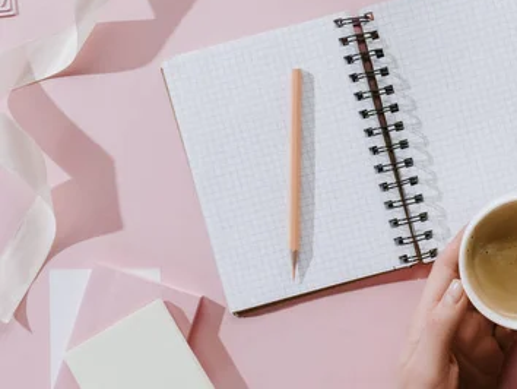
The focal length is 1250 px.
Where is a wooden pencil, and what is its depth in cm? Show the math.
Pixel: (295, 167)
Opposite edges: (294, 278), (295, 69)
Size in pixels = √((295 − 294)² + (278 − 69)²) = 209 px
True size ≈ 16.4 cm
Depth = focal length × true size / size in pixels = 1250 × 16.4 / 209 = 98.1 cm
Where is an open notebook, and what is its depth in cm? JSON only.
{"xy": [383, 129], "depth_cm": 99.3}
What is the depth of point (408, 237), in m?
0.993
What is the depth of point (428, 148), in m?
0.995
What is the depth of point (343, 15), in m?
0.995
